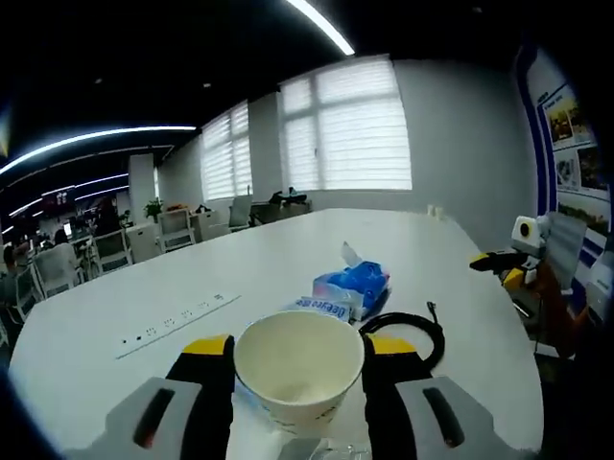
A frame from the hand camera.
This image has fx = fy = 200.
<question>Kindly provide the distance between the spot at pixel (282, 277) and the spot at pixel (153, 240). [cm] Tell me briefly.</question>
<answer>Between the spot at pixel (282, 277) and the spot at pixel (153, 240), the distance is 260.2 centimetres.</answer>
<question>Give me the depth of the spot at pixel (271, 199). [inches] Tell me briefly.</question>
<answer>Relative to the camera, the spot at pixel (271, 199) sits at a depth of 101.6 inches.</answer>
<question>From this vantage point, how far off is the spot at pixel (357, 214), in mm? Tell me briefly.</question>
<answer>Relative to the camera, the spot at pixel (357, 214) sits at a depth of 1461 millimetres.</answer>
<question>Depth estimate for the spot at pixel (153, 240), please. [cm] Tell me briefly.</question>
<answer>The spot at pixel (153, 240) appears at a camera distance of 218.4 centimetres.</answer>
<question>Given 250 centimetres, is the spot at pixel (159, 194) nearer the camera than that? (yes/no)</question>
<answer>No.</answer>
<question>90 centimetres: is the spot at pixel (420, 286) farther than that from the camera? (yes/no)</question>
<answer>No.</answer>
